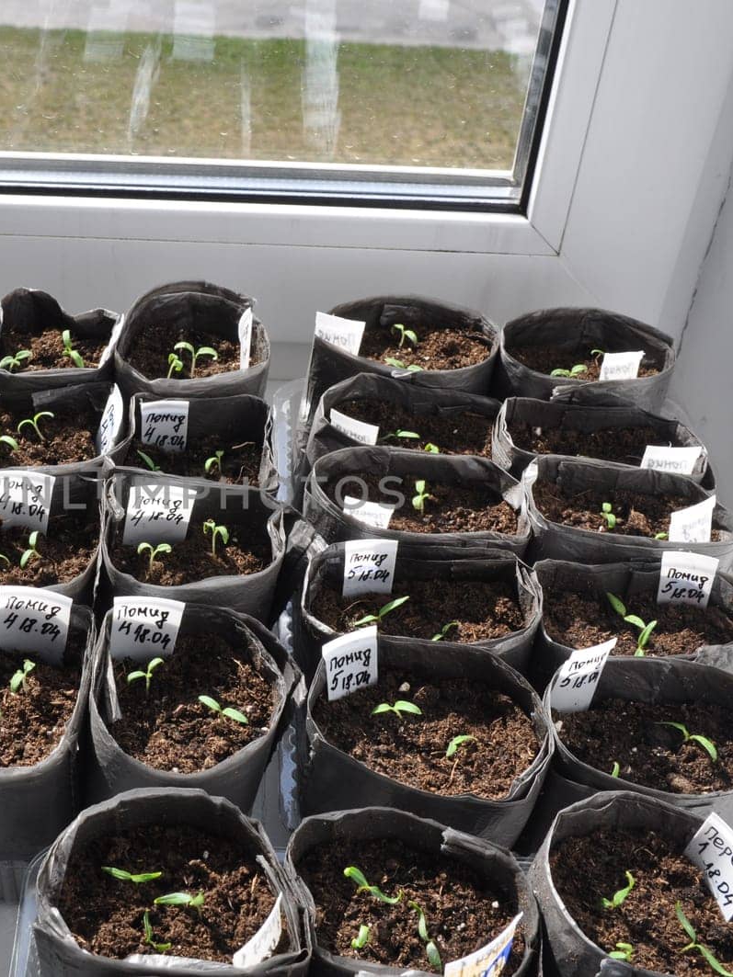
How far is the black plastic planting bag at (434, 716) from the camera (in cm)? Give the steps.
Edge pixels: (305, 709), (554, 749)
Real size ≈ 8.1 cm
Size in the image = sqrt((554 - 305)^2 + (749 - 709)^2) = 252 px
Focal length ≈ 1220 px
Depth = focal length * real size / size in the image = 1220 * 8.1 / 252 = 39.2 cm
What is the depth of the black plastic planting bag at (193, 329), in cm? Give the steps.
Edge pixels: (115, 345), (271, 346)
Real size ≈ 7.3 cm
Size in the image = sqrt((271 - 115)^2 + (346 - 345)^2) = 156 px
Depth = focal length * real size / size in the image = 1220 * 7.3 / 156 = 57.1 cm
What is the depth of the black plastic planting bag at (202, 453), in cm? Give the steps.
Edge pixels: (114, 458), (277, 483)
Real size ≈ 7.1 cm
Size in the image = sqrt((277 - 114)^2 + (483 - 458)^2) = 165 px
Depth = focal length * real size / size in the image = 1220 * 7.1 / 165 = 52.5 cm
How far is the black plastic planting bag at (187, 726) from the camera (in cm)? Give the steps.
Edge pixels: (88, 707), (287, 707)
Real size ≈ 6.6 cm
Size in the image = 287 - 88 = 199 px
Depth = focal length * real size / size in the image = 1220 * 6.6 / 199 = 40.5 cm
